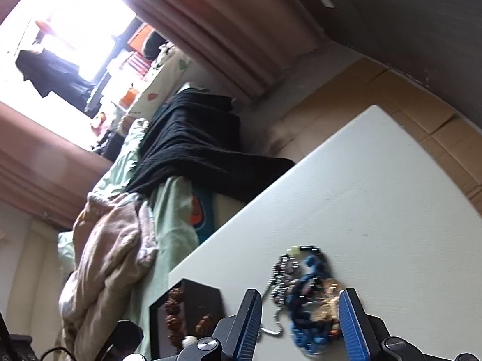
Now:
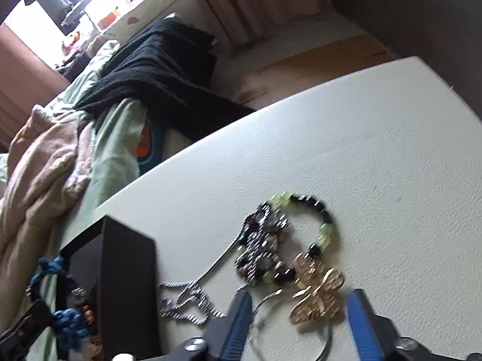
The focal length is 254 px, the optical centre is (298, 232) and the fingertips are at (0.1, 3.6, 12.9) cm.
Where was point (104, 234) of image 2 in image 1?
[184, 293]
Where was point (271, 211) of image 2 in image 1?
[288, 259]
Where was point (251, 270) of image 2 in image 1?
[280, 299]
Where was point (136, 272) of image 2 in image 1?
[209, 313]
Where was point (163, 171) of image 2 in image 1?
[218, 238]
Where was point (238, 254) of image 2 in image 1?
[273, 291]
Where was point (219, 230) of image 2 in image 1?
[260, 276]
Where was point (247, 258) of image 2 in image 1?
[277, 292]
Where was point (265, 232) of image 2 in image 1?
[286, 274]
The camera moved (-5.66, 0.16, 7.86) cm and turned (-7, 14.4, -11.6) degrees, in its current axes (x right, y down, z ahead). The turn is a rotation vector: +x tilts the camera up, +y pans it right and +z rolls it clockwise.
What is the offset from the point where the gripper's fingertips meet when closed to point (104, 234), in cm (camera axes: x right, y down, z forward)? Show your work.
Same point in image 1: (184, 293)
Lens distortion: too large to triangulate
Depth ≈ 14.7 cm
Right of the camera ≈ -14.3 cm
Down from the camera ≈ 0.2 cm
From the fingertips = (right, down, depth) - fingertips = (-14.3, 0.2, 14.7) - (0.1, 3.6, 12.9) = (-14.4, -3.4, 1.8) cm
Between the fingers? no
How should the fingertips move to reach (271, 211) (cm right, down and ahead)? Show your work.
Same point in image 1: (288, 259)
Lens distortion: small
With the camera's turn undone = (288, 259) rotated by (7, -14.4, 11.6) degrees = (220, 219)
Shift in x = 220 - 271 = -51 px
Pixels from centre = 220 - 298 = -78 px
Depth = (focal length · move right - pixels from centre · move ahead) / shift = (254 · (-5.66) - (-78) · 7.86) / (-51) = (-1437.64 - (-613.08)) / (-51) = -824.56 / (-51) = 16.2 cm
Right of the camera = (x - centre x) · depth / focal length = (271 - 298) · 16.2 / 254 = -1.7 cm
Down from the camera = (y - centre y) · depth / focal length = (211 - 232) · 16.2 / 254 = -1.3 cm
From the fingertips = (right, down, depth) - fingertips = (-1.7, -1.3, 16.2) - (0.1, 3.6, 12.9) = (-1.8, -4.9, 3.3) cm
Between the fingers? no
